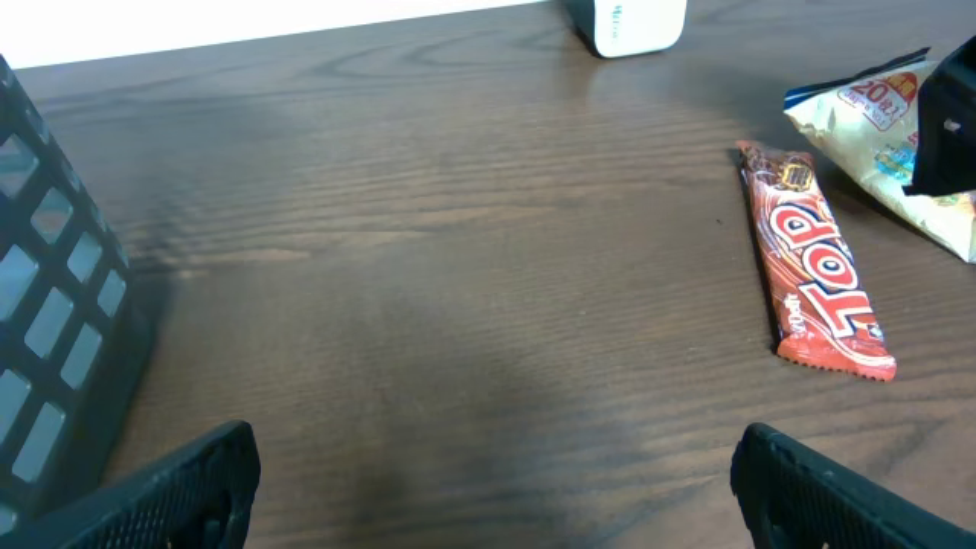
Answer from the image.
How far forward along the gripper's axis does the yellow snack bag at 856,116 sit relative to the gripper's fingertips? It's 9.3 inches.
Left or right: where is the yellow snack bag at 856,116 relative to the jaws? I'm going with right.
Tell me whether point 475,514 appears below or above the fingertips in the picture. In the picture, point 475,514 is below the fingertips.
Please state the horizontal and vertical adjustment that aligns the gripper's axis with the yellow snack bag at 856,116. The gripper should go 8.6 inches right and 1.1 inches up.
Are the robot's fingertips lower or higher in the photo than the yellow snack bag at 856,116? In the photo, the robot's fingertips appear lower than the yellow snack bag at 856,116.
